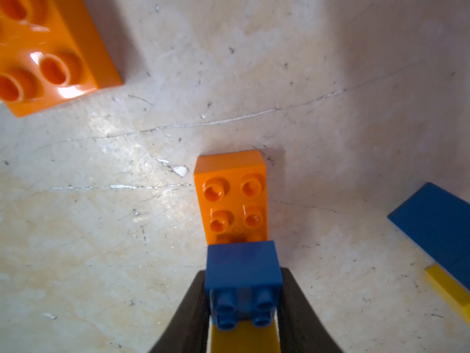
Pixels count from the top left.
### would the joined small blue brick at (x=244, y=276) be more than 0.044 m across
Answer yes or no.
no

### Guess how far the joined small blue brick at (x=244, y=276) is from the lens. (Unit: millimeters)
80 mm

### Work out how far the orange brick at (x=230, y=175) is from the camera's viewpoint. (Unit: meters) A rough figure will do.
0.09 m

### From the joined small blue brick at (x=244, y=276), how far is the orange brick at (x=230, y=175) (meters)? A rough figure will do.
0.04 m

